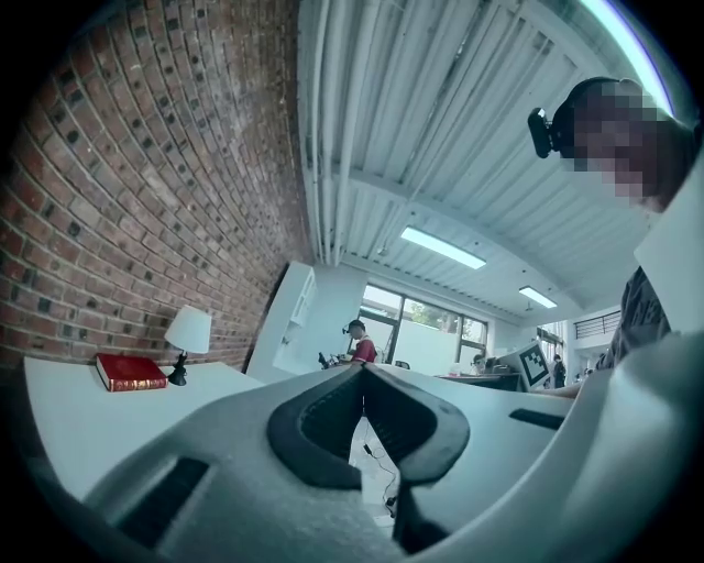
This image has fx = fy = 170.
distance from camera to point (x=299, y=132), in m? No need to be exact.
~1.07 meters

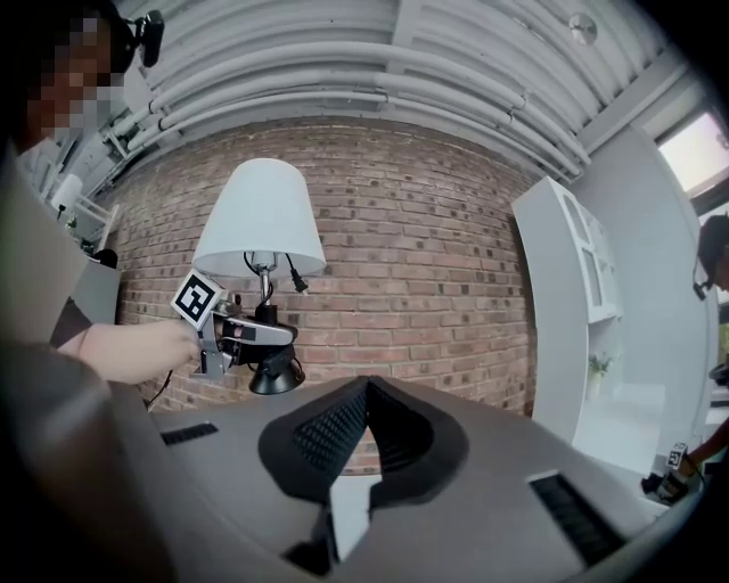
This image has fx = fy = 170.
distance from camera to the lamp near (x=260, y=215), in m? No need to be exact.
~0.18 meters

